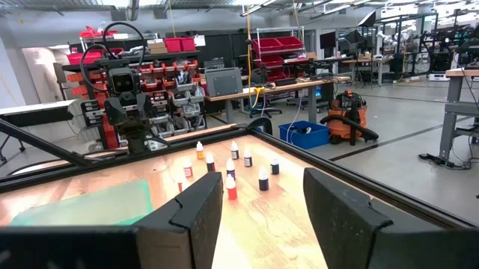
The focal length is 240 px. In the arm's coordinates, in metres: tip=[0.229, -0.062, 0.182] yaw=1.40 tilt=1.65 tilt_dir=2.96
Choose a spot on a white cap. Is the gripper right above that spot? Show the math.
White cap: pixel (230, 184)
Going straight down, the gripper lands: below the image
Error right in the image ≈ -0.050 m
Error up in the image ≈ 0.308 m
Image right, in the arm's axes = (cos(yaw), sin(yaw)) = (cos(1.40), sin(1.40)) = (0.170, 0.985)
Image up, in the arm's axes = (-sin(yaw), cos(yaw)) = (-0.985, 0.170)
Move = error right × image right + error up × image up = -0.050 × (0.170, 0.985) + 0.308 × (-0.985, 0.170) = (-0.312, 0.003) m
New position = tip + move = (0.229, -0.062) + (-0.312, 0.003) = (-0.083, -0.059) m
Distance to move = √((-0.312)² + 0.003²) = 0.312 m
Lined up (within 0.02 m)? 0.312 ≥ 0.02, so no
